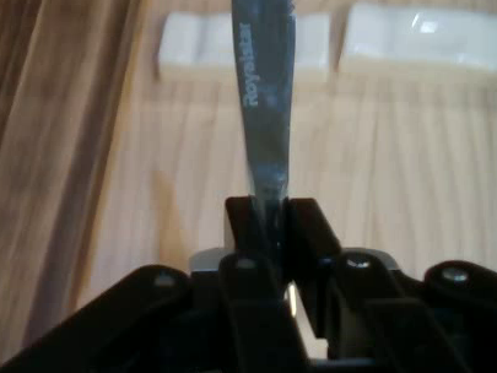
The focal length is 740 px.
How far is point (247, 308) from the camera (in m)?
0.11
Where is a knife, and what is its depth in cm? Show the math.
Position in the image: (264, 19)
Endpoints: (233, 45), (293, 41)
Apparent size = √((293 − 233)² + (45 − 41)²) = 60 px
Actual size ≈ 1.4 cm
Distance = focal length × actual size / apparent size = 740 × 1.4 / 60 = 17.3 cm
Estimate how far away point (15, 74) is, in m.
0.37
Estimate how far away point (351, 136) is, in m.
0.44
